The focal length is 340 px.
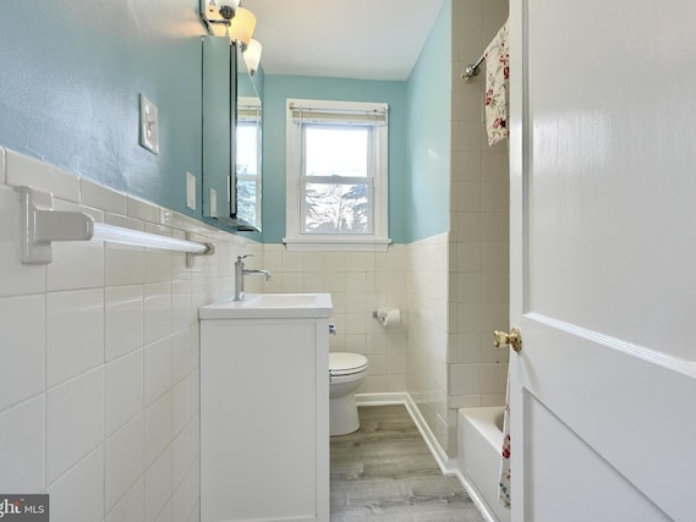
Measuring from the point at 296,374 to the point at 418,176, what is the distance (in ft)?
5.08

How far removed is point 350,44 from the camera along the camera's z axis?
7.05ft

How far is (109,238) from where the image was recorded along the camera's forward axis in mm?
544

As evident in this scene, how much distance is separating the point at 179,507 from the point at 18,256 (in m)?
0.94

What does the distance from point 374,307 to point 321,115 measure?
4.88 feet

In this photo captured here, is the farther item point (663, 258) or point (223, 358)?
point (223, 358)

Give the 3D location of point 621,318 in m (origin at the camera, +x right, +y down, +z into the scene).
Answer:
(0.41, 0.09, 0.50)

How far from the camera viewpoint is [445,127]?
1.76m

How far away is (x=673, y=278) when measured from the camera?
416 millimetres

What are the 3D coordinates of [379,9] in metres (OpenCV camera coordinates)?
(0.18, -1.38, 1.84)

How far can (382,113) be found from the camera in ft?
8.33

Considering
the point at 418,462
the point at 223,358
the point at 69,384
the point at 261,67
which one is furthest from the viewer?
the point at 261,67

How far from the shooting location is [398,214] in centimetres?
258

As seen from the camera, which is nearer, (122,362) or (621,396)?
(621,396)

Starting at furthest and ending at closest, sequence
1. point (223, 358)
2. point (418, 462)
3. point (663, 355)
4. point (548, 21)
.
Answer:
point (418, 462)
point (223, 358)
point (548, 21)
point (663, 355)

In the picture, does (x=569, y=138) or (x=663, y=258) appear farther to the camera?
(x=569, y=138)

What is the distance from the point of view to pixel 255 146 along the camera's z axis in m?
2.04

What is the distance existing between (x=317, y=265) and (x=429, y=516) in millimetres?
1626

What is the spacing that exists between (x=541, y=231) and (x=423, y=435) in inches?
67.6

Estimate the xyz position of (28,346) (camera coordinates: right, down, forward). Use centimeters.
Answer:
(-45, 12, 49)

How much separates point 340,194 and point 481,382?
5.30 feet

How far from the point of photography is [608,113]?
20.6 inches

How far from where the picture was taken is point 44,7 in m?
0.52
